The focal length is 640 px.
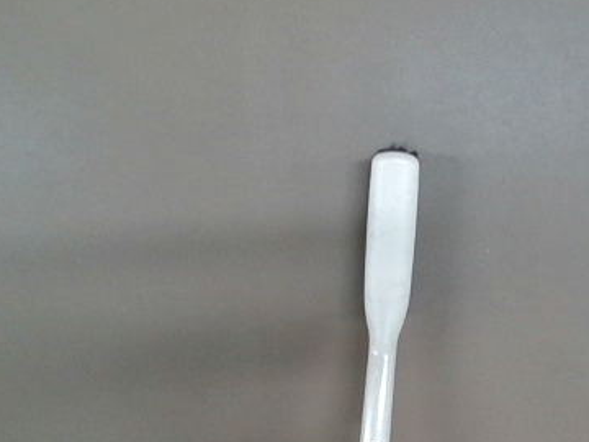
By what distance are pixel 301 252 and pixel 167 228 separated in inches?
4.77

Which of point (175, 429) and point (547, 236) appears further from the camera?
point (175, 429)

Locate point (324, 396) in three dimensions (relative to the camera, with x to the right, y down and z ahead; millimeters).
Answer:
(28, 162, 577)

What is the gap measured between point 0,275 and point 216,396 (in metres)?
0.225

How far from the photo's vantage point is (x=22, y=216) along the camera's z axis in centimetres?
60.7

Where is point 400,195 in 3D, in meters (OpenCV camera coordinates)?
(0.084, -0.020, 0.495)

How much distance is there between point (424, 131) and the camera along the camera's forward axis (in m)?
0.536

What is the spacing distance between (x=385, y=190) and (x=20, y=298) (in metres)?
0.355

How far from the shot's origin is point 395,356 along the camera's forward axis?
519mm

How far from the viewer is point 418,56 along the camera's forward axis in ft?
1.739

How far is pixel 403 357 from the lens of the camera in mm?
561

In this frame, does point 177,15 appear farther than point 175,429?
No

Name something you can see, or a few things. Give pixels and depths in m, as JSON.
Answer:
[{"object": "brush", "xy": [388, 302], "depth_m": 0.507}]

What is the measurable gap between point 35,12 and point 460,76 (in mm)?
364

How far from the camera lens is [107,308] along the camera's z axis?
23.75 inches

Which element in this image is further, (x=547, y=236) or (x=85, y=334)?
(x=85, y=334)

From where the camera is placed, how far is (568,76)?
51.0 centimetres

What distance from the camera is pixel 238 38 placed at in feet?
1.821
